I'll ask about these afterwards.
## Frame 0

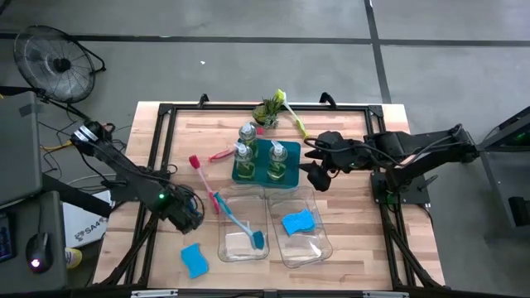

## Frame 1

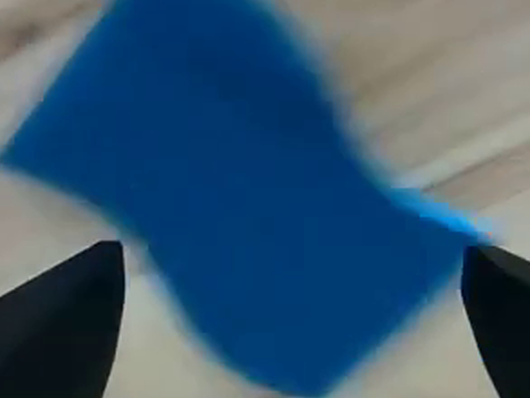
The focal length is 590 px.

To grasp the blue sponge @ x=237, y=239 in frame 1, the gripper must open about 2.6 inches.
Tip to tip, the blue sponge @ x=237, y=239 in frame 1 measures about 4.6 inches.
